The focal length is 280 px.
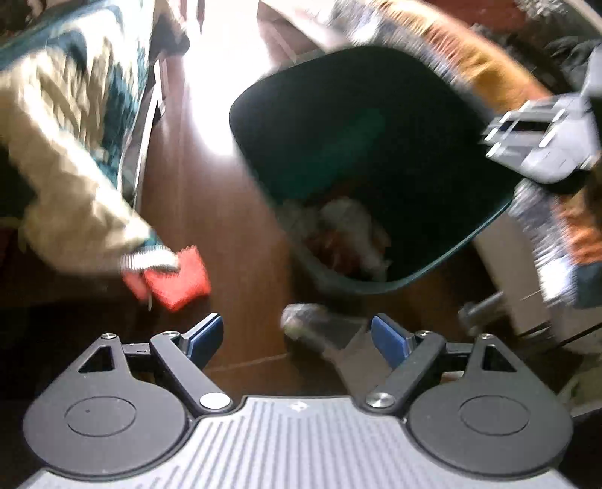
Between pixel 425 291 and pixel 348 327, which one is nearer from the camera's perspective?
pixel 348 327

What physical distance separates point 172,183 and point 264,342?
1.167ft

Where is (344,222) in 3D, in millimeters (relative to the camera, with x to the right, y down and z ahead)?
(57, -36, 341)

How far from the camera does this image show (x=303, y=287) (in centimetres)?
44.9

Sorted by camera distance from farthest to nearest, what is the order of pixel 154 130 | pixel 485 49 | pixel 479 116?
pixel 154 130 → pixel 485 49 → pixel 479 116

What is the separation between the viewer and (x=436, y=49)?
0.316 meters

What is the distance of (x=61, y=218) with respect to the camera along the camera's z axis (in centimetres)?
10.8

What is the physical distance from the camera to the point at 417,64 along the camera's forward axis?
22.6 cm

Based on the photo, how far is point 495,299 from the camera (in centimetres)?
40.2

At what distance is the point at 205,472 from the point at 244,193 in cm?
52.3

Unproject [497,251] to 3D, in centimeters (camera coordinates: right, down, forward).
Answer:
(27.7, 0.0, 31.9)

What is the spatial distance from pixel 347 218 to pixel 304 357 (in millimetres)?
207

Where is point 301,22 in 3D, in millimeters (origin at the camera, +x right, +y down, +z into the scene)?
(13, -769, 713)

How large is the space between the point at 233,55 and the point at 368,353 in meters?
1.108

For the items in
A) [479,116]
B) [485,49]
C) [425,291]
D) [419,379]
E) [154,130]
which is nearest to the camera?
[419,379]

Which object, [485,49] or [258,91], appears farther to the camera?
[485,49]

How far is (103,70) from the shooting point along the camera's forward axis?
169 mm

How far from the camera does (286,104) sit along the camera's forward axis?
0.246 metres

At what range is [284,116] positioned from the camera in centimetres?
25.7

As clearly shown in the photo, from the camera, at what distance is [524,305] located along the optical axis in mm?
279

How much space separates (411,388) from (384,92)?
312 mm

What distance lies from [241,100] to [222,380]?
1.129 ft

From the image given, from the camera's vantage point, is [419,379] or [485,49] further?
[485,49]
